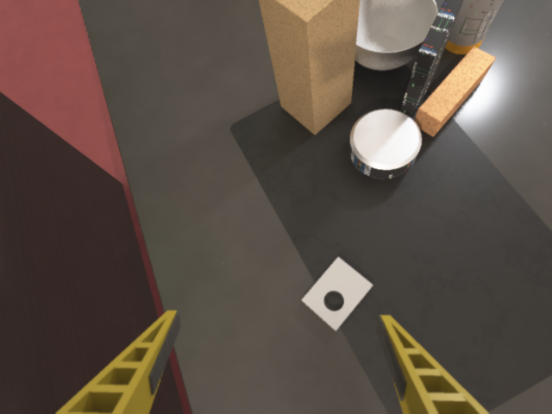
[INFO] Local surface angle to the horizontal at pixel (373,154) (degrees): 0 degrees
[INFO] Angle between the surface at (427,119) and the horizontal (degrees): 89 degrees
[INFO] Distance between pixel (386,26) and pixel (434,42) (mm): 186 millimeters
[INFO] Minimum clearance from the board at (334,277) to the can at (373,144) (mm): 112 millimeters
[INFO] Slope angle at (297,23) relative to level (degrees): 90 degrees
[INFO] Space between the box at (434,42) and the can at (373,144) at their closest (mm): 7 millimeters
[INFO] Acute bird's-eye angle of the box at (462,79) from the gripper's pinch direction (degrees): 49 degrees
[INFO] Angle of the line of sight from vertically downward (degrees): 22 degrees
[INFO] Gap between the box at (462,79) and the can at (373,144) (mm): 13 millimeters
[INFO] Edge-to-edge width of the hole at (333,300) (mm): 23 millimeters
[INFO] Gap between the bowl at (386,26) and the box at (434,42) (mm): 5 millimeters
